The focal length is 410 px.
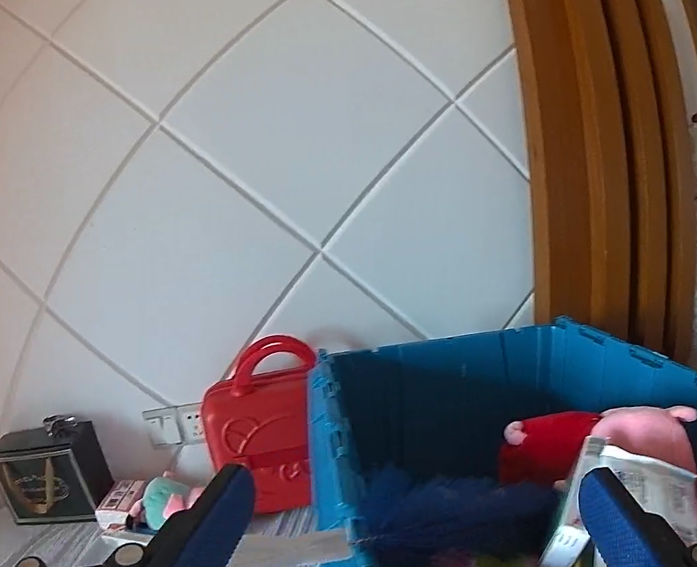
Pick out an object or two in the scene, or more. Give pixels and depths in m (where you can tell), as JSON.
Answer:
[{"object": "black box", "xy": [47, 475]}, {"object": "red toy case", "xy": [261, 428], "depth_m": 0.614}, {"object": "blue feather duster", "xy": [442, 502], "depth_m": 0.206}, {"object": "small plush toy", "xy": [168, 495], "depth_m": 0.600}]

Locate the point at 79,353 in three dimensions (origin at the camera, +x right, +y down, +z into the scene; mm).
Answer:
(-559, 113, 709)

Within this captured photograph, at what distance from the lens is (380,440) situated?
1.949ft

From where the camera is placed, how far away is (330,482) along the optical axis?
0.258 m

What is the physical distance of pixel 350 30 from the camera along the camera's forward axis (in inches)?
29.21

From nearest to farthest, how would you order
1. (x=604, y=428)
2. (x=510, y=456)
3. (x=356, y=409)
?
(x=604, y=428)
(x=510, y=456)
(x=356, y=409)

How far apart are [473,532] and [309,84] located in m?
0.782

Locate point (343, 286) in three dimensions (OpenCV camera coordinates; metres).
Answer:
(-0.010, 0.005, 0.795)

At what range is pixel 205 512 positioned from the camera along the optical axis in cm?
8.2

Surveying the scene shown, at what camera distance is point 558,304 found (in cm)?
75.7

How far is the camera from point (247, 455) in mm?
612

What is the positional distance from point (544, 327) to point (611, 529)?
592 mm

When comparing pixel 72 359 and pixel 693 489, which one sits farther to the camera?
pixel 72 359

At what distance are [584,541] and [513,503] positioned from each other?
5.9 centimetres

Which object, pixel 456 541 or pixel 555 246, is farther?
pixel 555 246

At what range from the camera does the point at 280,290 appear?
0.775 m

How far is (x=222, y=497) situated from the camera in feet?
0.295

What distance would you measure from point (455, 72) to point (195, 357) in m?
0.784
